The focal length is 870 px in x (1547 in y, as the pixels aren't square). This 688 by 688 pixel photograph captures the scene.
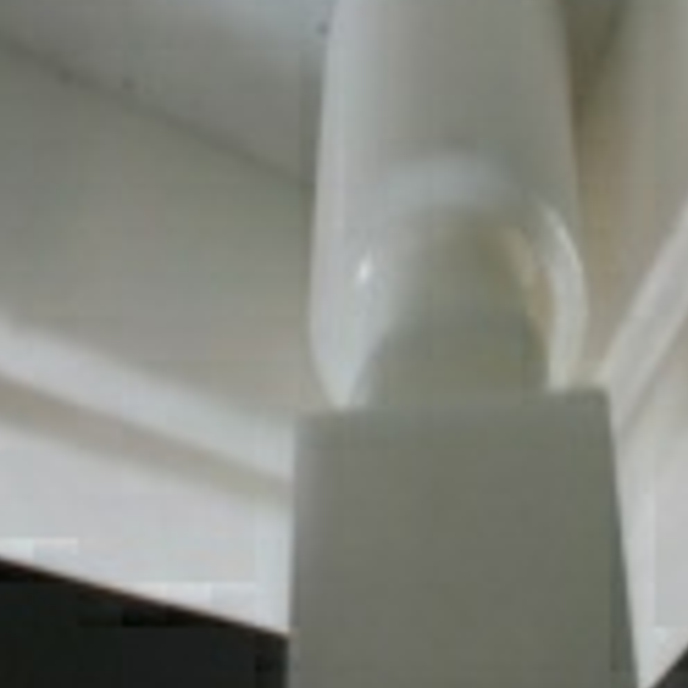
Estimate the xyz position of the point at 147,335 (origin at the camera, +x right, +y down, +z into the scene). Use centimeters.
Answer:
(-2.6, -0.1, 12.0)

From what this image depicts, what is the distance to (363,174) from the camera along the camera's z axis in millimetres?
87

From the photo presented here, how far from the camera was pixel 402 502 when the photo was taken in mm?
76

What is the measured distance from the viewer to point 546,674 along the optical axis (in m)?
0.072

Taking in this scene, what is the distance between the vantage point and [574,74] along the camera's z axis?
0.121m

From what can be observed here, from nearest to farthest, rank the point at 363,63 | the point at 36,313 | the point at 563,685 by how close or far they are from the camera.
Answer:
the point at 563,685 < the point at 363,63 < the point at 36,313

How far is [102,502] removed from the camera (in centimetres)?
12.7

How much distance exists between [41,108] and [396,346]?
64 mm

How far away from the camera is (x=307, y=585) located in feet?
0.249

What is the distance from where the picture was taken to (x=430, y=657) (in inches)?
2.88

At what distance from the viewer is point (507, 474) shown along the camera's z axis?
0.246 feet

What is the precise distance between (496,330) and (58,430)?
6.7cm

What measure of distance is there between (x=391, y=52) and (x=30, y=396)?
0.060 meters

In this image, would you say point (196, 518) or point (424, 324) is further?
point (196, 518)

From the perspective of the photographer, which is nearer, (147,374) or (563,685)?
(563,685)

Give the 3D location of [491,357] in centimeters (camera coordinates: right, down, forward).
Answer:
(1.4, 0.1, 8.1)

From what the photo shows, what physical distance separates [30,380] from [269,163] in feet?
0.122

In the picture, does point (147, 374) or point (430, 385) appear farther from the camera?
point (147, 374)

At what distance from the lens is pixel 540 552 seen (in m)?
0.073

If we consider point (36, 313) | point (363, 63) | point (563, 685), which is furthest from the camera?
point (36, 313)

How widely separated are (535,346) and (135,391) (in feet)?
0.200

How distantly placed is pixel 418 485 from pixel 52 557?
0.253 ft

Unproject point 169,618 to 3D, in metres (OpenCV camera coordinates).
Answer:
(-0.039, 0.035, 0.199)
